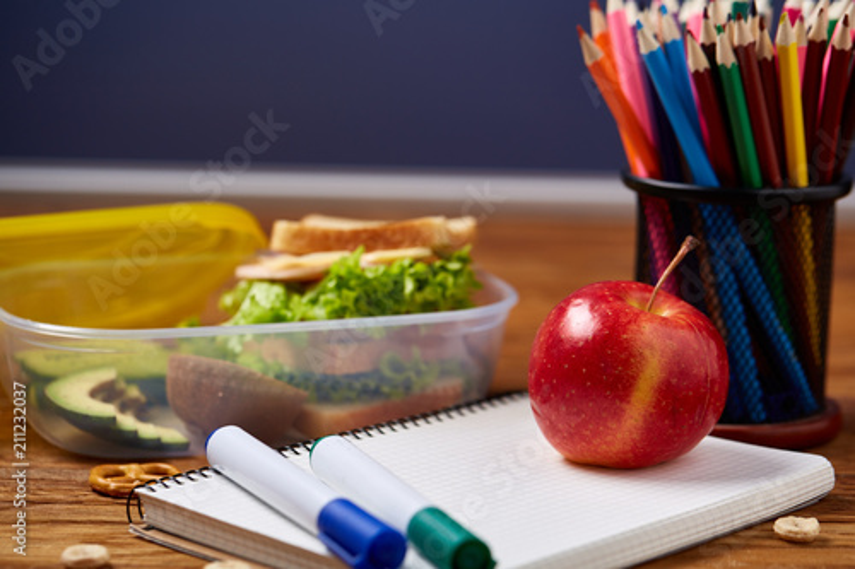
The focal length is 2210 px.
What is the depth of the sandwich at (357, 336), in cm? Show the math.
Edges: (167, 360), (506, 294)
True span across the line of sight ≈ 14.1 cm
Span in the image = √((506 − 167)² + (360 − 294)²) = 345 px
Distance from the camera = focal length × true span ÷ span in the image = 2210 × 14.1 ÷ 345 = 90.3 cm
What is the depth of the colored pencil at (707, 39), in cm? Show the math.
Edges: (706, 6), (713, 64)
True span across the line of sight ≈ 2.2 cm
Span in the image = √((713 − 706)² + (64 − 6)²) = 58 px
Distance from the camera = focal length × true span ÷ span in the image = 2210 × 2.2 ÷ 58 = 83.8 cm
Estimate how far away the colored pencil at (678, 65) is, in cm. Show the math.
Edges: (662, 6), (702, 140)
True span across the line of sight ≈ 5.4 cm
Span in the image = √((702 − 662)² + (140 − 6)²) = 140 px
Distance from the camera = focal length × true span ÷ span in the image = 2210 × 5.4 ÷ 140 = 85.2 cm
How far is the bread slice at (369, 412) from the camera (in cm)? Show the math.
Edges: (292, 427), (465, 397)
True span across the line of sight ≈ 7.0 cm
Span in the image = √((465 − 292)² + (427 − 397)²) = 176 px
Distance from the camera = focal length × true span ÷ span in the image = 2210 × 7.0 ÷ 176 = 87.9 cm
